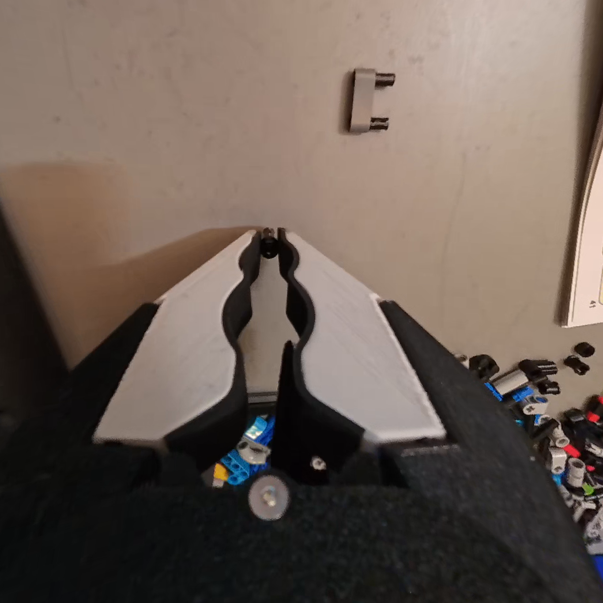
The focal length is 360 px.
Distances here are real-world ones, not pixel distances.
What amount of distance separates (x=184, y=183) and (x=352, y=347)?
4.48 inches

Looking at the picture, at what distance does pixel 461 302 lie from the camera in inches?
7.50

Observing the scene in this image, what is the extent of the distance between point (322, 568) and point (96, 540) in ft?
0.098

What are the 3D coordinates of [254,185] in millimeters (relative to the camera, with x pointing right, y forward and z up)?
(-22, 155, 54)

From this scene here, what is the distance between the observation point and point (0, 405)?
0.177 m

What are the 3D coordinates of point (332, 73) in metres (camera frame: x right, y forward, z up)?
(0.012, 0.137, 0.093)

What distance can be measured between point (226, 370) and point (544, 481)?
0.058m

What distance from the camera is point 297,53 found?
13.2cm

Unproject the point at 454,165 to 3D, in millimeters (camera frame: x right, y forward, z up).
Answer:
(66, 157, 61)

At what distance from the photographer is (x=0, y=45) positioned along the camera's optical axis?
12.2cm

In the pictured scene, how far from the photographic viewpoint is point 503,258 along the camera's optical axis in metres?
0.180

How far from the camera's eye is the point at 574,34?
0.137m

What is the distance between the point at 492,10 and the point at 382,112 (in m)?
0.051

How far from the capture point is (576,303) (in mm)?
189

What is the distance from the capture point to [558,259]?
183 millimetres

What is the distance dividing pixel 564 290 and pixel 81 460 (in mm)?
216

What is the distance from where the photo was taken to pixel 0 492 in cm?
5.5
